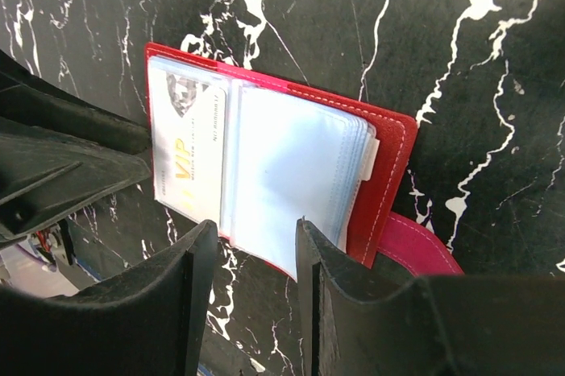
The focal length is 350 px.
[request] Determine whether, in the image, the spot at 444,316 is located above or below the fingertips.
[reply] Below
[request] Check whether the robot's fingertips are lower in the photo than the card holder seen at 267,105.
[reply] Yes
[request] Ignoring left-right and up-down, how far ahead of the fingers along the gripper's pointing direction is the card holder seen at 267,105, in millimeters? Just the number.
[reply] 45
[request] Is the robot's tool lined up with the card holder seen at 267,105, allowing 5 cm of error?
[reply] Yes
